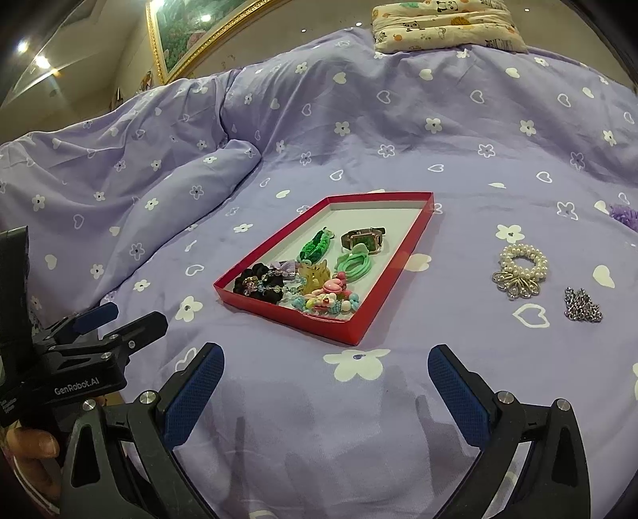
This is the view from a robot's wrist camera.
Which sits closer to the camera, the red tray at (278, 315) or the watch at (365, 240), in this frame? Answer in a sentence.
Answer:
The red tray is in front.
For this image, is pixel (402, 296) less than 100 mm away from the camera? Return a boolean.
Answer:
False
Along the viewing direction, how far away is pixel (132, 215)? A rough figure will do. Tell me briefly.
Answer:
535 mm, roughly.
Could you estimate how far pixel (427, 85) is from the camera? A rough figure will do. Tell me briefly.
Answer:
438 mm.
